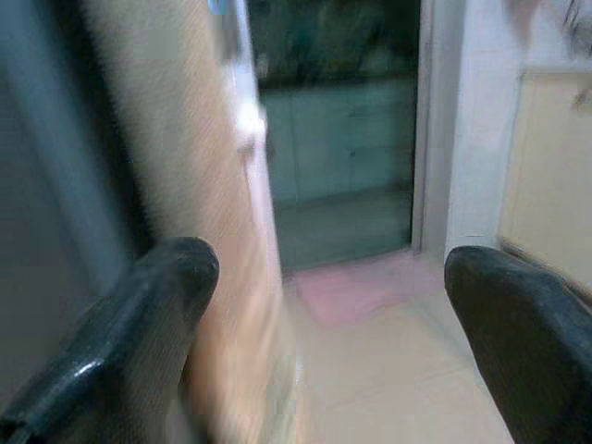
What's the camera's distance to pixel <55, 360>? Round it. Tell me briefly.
Looking through the camera, pixel <55, 360> is about 0.06 metres away.
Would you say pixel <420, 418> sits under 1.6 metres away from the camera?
yes
